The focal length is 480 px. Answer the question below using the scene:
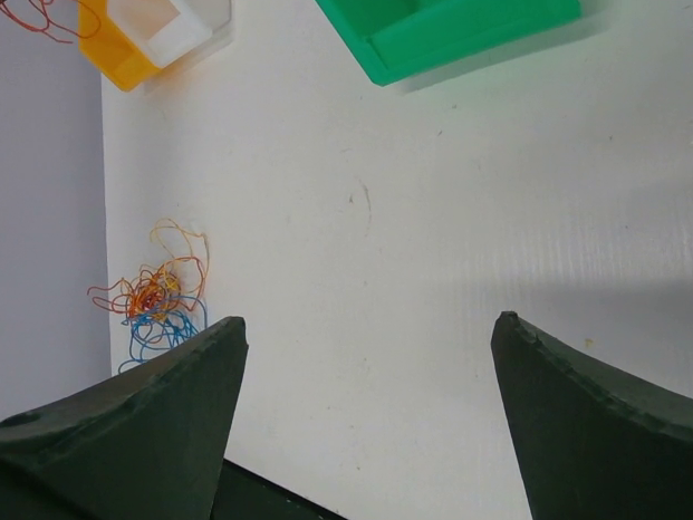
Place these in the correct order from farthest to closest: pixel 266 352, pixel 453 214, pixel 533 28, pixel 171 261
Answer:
pixel 171 261 > pixel 266 352 > pixel 453 214 > pixel 533 28

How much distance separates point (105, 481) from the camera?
7.2 cm

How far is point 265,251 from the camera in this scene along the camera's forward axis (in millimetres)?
431

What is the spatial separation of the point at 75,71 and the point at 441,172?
0.803m

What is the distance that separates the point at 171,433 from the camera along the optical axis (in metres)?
0.094

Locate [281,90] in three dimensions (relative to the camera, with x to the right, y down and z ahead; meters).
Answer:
(-0.055, -0.143, 0.406)

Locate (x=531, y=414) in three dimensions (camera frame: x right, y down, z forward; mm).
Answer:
(44, 36, 110)

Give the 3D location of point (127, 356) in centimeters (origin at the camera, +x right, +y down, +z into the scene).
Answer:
(-33.5, 14.6, 74.1)

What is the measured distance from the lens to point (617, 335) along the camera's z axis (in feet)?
0.686

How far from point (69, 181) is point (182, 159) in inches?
14.75

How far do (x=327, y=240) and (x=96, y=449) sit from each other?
298 millimetres

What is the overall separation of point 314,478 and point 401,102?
294 mm

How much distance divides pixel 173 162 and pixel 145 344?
25.7 cm

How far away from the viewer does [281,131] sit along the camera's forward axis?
16.02 inches

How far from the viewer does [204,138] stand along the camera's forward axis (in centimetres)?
51.6

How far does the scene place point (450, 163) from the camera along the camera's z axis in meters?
0.277

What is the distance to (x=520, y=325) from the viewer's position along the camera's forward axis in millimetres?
123

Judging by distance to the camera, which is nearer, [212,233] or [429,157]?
[429,157]

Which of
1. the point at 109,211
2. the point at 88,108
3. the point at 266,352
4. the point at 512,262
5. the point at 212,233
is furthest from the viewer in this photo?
the point at 88,108

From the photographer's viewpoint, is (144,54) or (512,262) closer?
(512,262)

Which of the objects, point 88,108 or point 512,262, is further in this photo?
point 88,108

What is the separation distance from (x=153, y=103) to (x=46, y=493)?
0.641 meters

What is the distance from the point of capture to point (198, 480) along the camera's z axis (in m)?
0.108
